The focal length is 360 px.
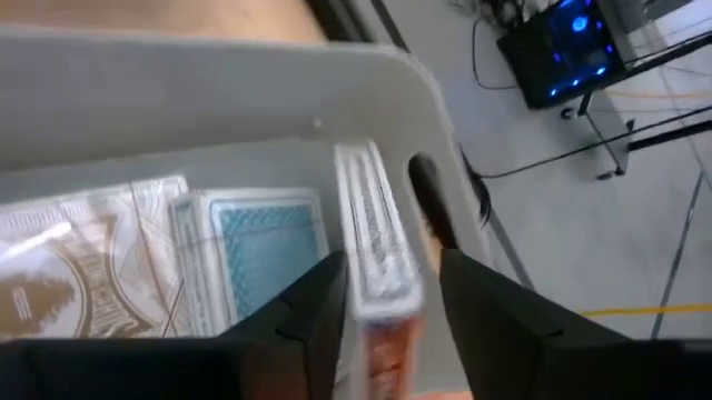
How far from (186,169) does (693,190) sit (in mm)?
4669

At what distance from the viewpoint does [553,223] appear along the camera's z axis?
190.4 cm

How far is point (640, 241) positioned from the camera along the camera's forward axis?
250.8 centimetres

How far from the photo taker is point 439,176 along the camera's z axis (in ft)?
0.53

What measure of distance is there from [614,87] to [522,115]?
3.351 ft

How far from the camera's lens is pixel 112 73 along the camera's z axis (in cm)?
9.8

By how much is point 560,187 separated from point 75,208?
2270 millimetres

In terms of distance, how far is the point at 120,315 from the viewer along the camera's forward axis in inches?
5.01

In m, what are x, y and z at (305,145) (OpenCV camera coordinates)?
(-0.029, -0.032, 0.202)

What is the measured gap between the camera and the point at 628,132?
8.034 feet

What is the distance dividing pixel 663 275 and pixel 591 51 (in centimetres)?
186.1

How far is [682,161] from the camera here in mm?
3379

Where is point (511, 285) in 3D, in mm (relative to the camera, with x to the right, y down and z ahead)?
(34, 18, 79)

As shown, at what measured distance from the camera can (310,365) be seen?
6.1cm

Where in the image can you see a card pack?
(376, 240)

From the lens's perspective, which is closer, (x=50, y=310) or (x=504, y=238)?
(x=50, y=310)

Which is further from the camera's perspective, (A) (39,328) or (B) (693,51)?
(B) (693,51)

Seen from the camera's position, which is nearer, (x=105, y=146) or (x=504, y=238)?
(x=105, y=146)
